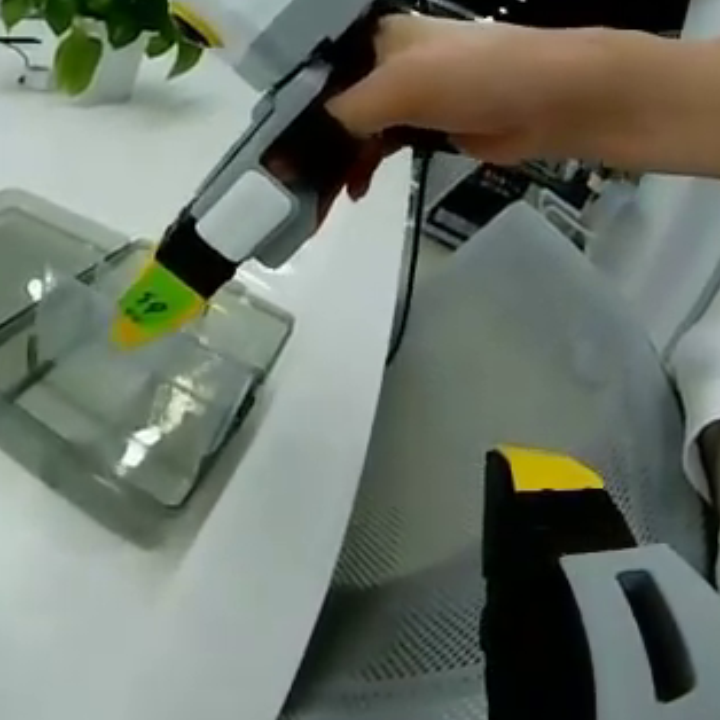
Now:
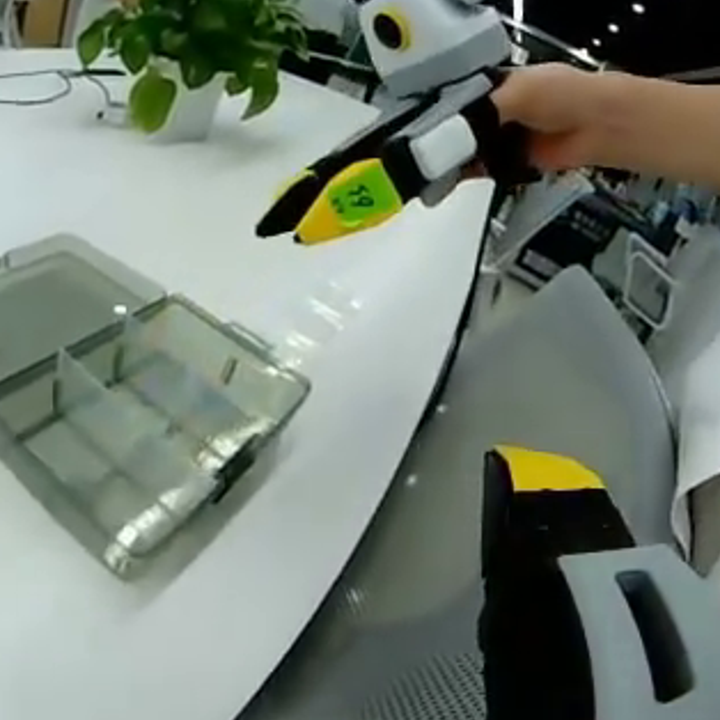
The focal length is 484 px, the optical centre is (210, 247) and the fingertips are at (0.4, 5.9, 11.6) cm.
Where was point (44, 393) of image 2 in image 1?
[19, 351]
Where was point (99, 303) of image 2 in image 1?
[59, 256]
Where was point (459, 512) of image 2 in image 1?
[440, 450]
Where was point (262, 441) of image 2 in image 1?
[256, 384]
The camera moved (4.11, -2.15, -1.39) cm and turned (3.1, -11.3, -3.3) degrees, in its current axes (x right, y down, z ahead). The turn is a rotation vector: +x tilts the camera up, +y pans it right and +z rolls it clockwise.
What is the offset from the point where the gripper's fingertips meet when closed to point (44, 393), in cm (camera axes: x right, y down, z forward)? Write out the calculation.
In image 1: (19, 351)
Lens distortion: large, but it mostly cancels out here
Without the rotation = (19, 351) rotated by (-3.1, 11.3, 3.3) degrees = (115, 364)
Disparity in x = 115 - 44 = 71 px
Pixels from centre = 115 - 210 = -95 px
Depth = (focal length * move right - pixels from centre * move ahead) / disparity = (484 * 4.11 - (-95) * (-1.39)) / 71 = (1989.24 - 132.05) / 71 = 1857.19 / 71 = 26.2 cm
Right of the camera ~ -9.7 cm
Down from the camera ~ 8.5 cm
Offset = (right, down, depth) - fingertips = (-9.7, 8.5, 26.2) - (0.4, 5.9, 11.6) = (-10.1, 2.6, 14.6) cm
Between the fingers? no
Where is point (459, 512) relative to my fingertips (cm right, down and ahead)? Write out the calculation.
In image 1: (440, 450)
Lens distortion: too large to triangulate
Depth ~ 23.2 cm
Right of the camera ~ 15.1 cm
Down from the camera ~ 16.0 cm
Offset = (right, down, depth) - fingertips = (15.1, 16.0, 23.2) - (0.4, 5.9, 11.6) = (14.7, 10.1, 11.6) cm
Between the fingers? no
